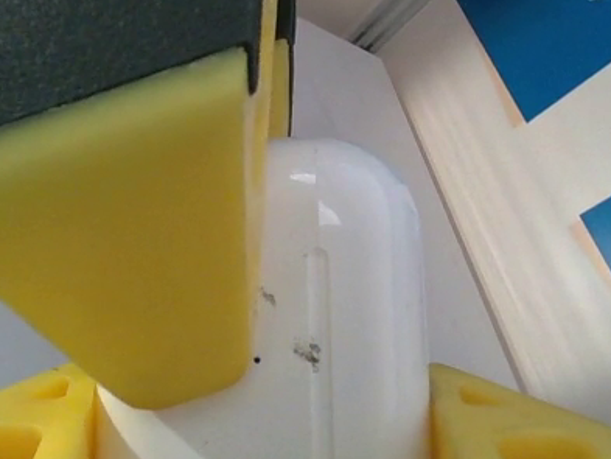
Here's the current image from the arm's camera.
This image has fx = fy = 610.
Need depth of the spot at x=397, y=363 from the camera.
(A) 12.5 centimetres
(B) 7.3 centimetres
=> (B)
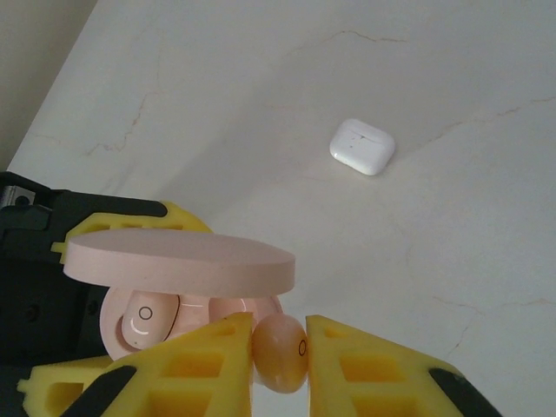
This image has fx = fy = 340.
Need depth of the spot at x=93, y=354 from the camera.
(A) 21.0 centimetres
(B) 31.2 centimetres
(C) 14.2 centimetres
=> (C)
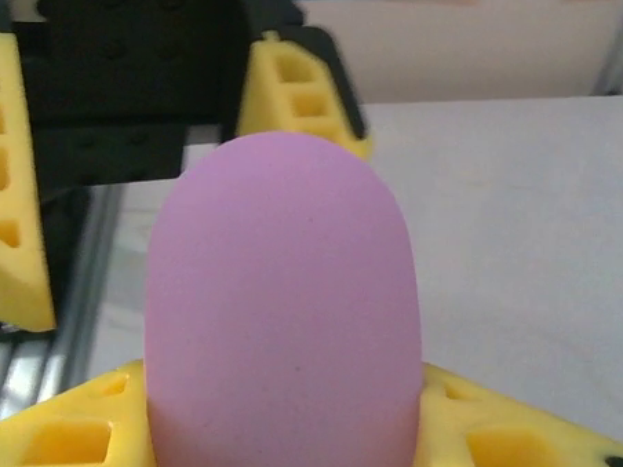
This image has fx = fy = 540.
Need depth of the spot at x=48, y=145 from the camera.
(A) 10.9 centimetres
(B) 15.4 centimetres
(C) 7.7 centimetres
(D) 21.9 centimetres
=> (B)
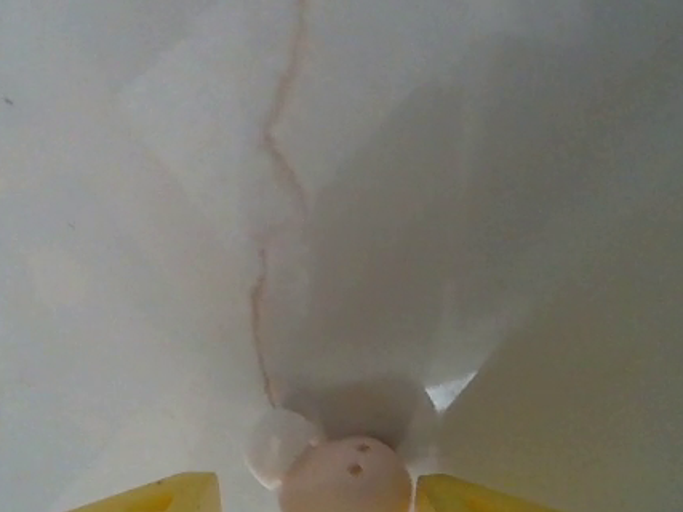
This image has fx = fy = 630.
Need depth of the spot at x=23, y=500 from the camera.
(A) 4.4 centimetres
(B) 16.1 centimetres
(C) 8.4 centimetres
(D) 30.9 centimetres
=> (B)
